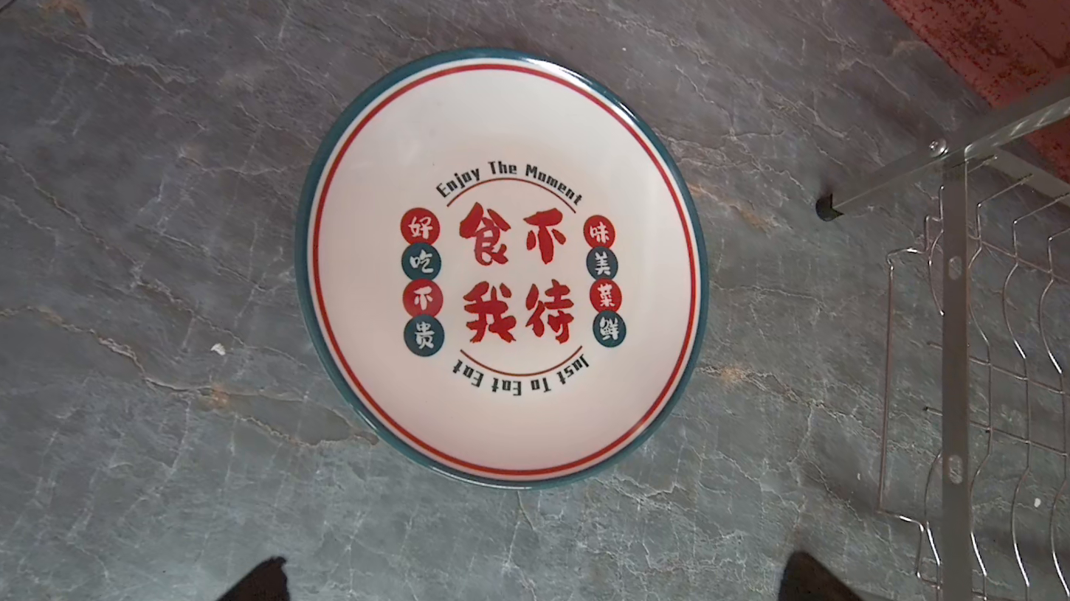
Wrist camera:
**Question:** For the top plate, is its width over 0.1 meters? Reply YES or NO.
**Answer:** YES

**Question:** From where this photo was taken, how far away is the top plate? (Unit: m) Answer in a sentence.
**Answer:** Along the camera's viewing axis, the top plate is 0.251 meters out.

